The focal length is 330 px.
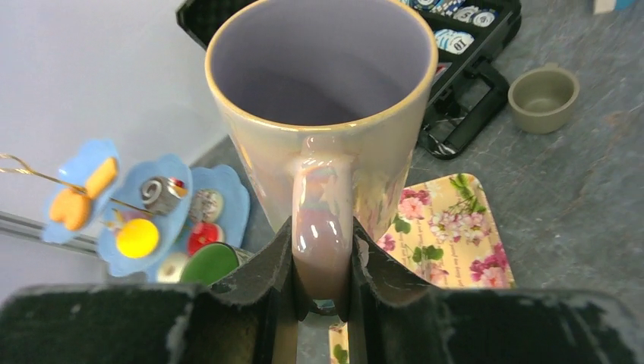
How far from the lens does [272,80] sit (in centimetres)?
15.8

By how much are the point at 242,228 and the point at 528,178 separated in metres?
0.415

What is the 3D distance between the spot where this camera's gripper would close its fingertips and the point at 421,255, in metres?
0.282

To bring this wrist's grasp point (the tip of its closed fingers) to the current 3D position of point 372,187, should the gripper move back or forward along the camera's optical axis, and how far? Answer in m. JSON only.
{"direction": "back", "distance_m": 0.019}

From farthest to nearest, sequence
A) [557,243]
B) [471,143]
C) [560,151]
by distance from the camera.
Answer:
1. [471,143]
2. [560,151]
3. [557,243]

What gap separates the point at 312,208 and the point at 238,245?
458 mm

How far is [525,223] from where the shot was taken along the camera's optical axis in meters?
0.362

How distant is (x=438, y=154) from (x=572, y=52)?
219 mm

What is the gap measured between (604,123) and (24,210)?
39.19 inches

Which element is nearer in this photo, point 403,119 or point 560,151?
point 403,119

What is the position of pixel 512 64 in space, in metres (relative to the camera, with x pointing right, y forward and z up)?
(0.258, 0.452, 0.165)

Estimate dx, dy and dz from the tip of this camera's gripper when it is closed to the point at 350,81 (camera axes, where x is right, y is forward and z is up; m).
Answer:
(0.014, 0.016, 0.070)

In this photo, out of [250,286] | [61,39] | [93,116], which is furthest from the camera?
[93,116]

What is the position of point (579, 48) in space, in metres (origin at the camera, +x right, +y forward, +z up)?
(0.324, 0.418, 0.174)

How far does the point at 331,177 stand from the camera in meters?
0.108

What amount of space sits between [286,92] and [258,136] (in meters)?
0.067

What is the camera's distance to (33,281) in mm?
645

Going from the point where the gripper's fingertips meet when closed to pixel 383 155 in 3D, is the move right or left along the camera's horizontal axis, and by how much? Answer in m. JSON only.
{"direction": "right", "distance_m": 0.022}

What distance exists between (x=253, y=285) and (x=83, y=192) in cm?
47.1

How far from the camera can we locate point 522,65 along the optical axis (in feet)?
1.463

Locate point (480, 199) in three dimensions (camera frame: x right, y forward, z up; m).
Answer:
(0.182, 0.388, -0.020)

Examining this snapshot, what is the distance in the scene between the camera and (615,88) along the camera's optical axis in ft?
1.238

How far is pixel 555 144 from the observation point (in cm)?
38.2

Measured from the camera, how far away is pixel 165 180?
501mm

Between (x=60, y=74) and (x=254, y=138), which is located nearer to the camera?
(x=254, y=138)

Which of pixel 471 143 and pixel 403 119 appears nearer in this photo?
pixel 403 119

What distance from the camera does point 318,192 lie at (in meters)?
0.106
